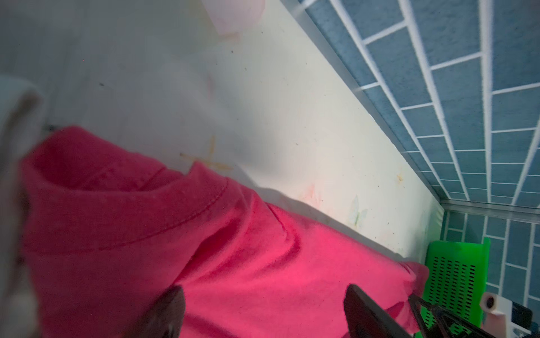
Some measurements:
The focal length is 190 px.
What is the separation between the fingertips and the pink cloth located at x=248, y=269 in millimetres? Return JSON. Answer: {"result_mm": 26}
